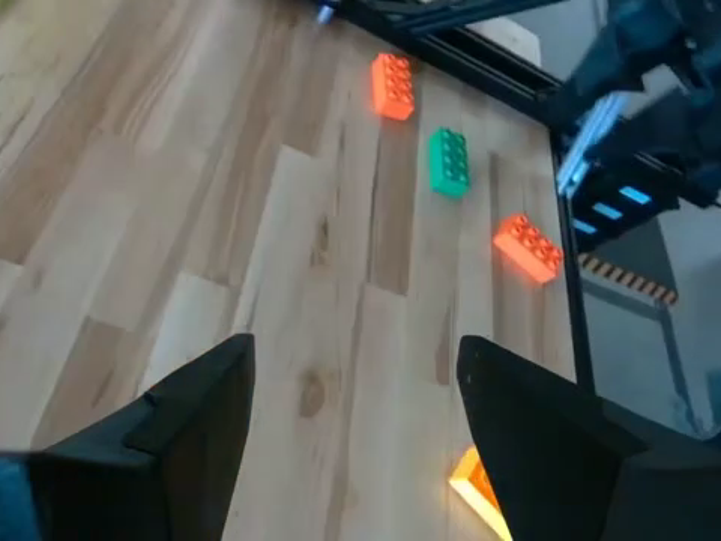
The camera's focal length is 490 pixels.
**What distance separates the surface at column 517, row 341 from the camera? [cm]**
~43.8 cm

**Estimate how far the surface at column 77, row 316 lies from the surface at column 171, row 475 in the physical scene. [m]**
~0.263 m

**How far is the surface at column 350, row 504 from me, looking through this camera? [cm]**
~31.0 cm

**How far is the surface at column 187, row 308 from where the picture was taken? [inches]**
~12.2 in

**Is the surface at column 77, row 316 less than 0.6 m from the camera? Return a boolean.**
true

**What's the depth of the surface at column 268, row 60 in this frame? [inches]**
~17.3 in

